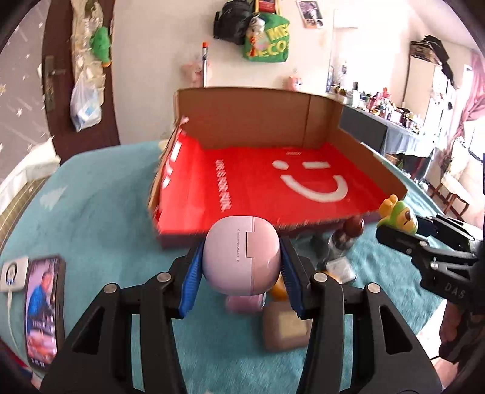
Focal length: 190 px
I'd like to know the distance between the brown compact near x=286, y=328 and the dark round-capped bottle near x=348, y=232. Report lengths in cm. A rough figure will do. Roughly 13 cm in a straight line.
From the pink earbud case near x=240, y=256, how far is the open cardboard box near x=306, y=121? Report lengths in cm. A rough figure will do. About 39 cm.
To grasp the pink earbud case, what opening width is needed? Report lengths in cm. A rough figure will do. Maybe 5 cm.
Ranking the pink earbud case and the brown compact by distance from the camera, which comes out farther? The brown compact is the farther one.
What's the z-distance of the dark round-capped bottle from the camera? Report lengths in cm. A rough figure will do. Depth: 19 cm.
